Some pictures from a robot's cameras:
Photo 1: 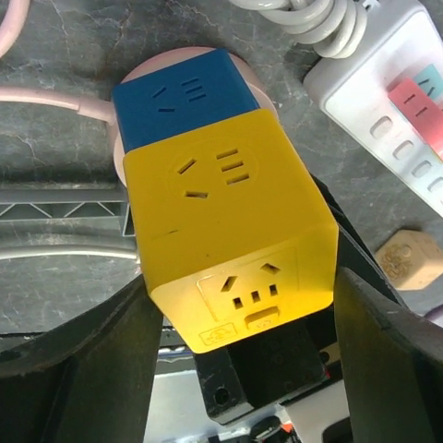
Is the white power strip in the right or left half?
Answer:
Right
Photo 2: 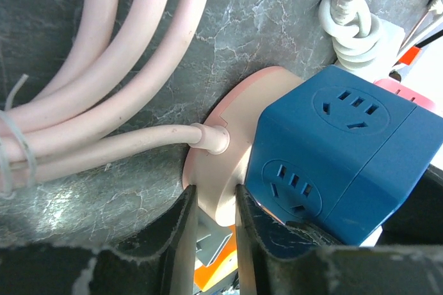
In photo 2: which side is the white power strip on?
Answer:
Right
